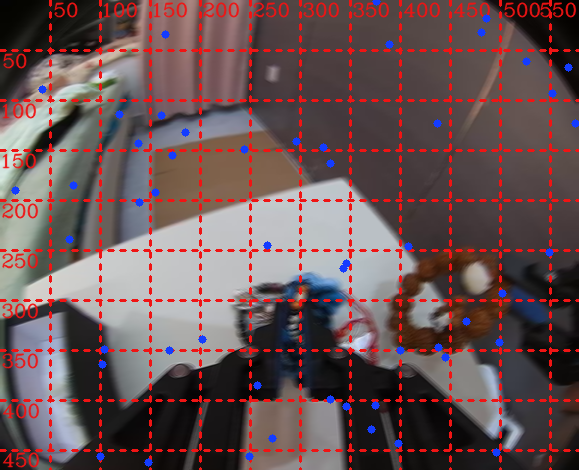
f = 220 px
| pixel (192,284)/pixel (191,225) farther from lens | Pixel (191,225) |
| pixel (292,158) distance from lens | 1062 millimeters |
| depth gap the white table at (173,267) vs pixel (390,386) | 115 millimeters |
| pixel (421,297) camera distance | 194 millimeters |
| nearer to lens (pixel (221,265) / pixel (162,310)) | Pixel (162,310) |
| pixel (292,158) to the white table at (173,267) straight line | 1017 millimeters |
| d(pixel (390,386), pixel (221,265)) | 159 millimeters |
